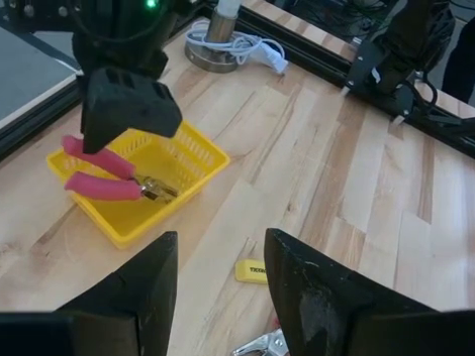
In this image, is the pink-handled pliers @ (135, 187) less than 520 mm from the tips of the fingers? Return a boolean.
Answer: true
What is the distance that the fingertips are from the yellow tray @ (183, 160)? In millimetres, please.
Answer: 302
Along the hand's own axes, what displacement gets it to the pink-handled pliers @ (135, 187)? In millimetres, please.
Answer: left 70; down 57; forward 207
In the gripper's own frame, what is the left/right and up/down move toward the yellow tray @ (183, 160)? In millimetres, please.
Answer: left 26; down 55
